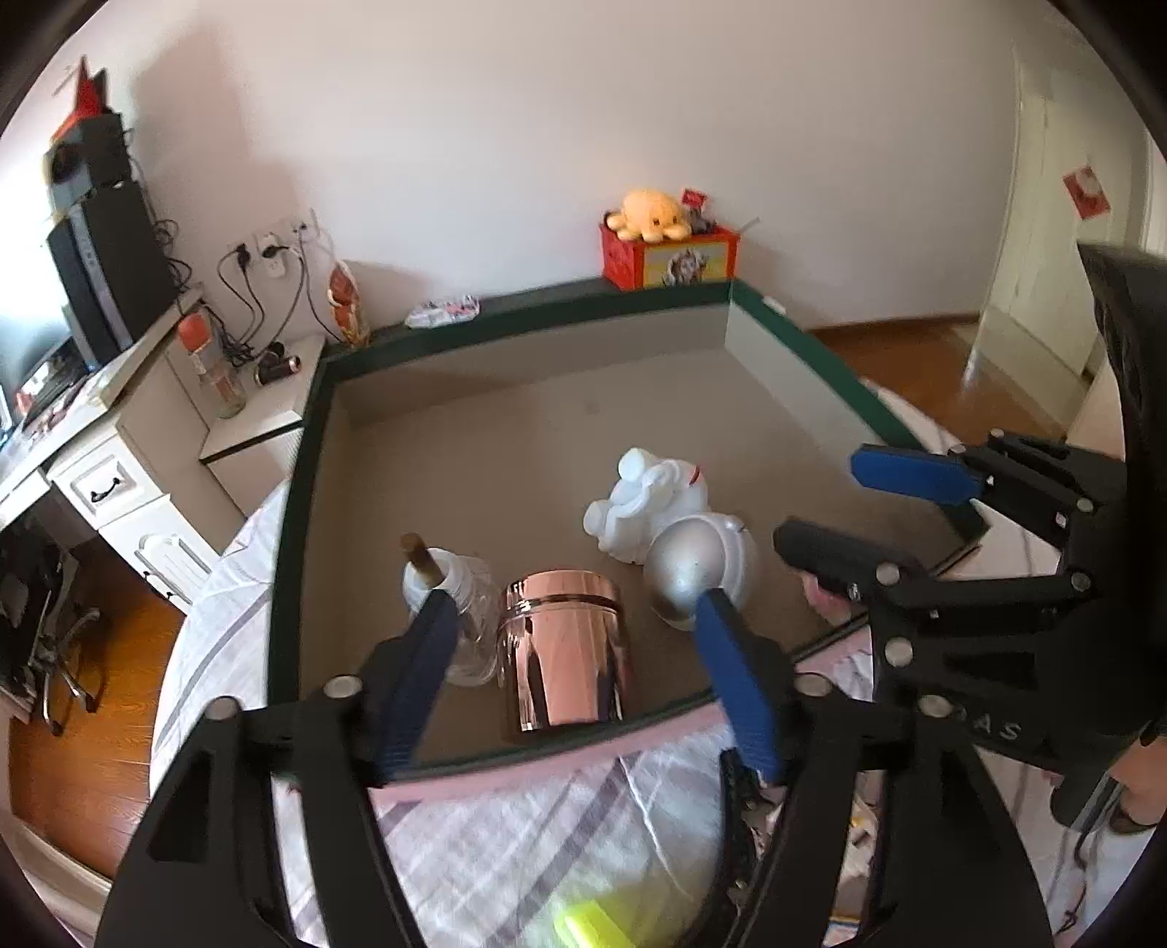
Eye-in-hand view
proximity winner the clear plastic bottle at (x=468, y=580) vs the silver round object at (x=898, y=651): the silver round object
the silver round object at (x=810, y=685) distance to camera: 0.073 metres
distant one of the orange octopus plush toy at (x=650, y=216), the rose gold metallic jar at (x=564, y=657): the orange octopus plush toy
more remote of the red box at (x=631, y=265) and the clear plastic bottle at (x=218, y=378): the red box
